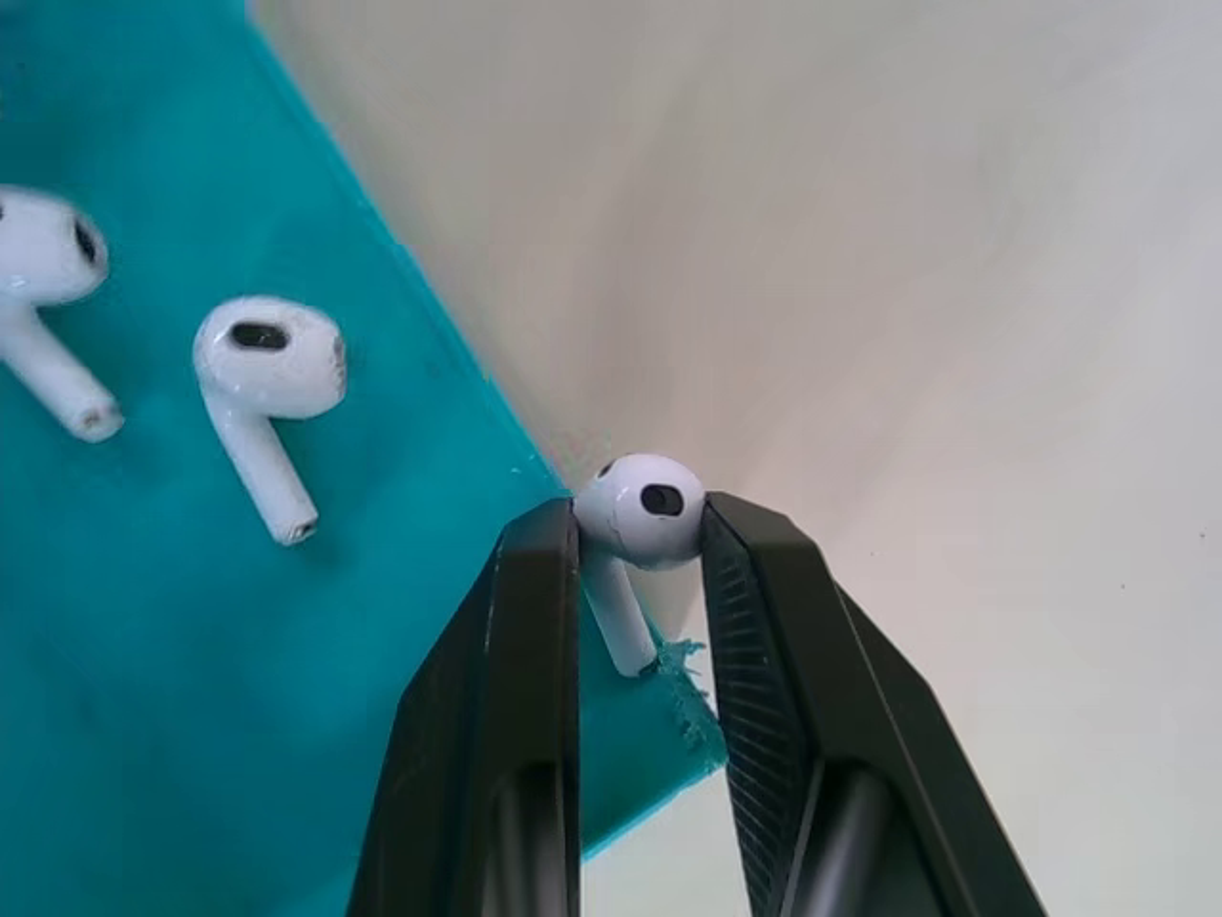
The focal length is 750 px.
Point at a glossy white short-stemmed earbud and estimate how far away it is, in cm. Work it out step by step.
Pixel: (270, 354)
Edges: (270, 297), (270, 532)
Size in the image = 532 - 297 = 235 px
Physical size ≈ 3.4 cm
Depth = focal length × physical size / size in the image = 750 × 3.4 / 235 = 10.9 cm
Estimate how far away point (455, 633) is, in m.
0.071
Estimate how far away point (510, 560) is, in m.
0.076
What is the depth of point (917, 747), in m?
0.061
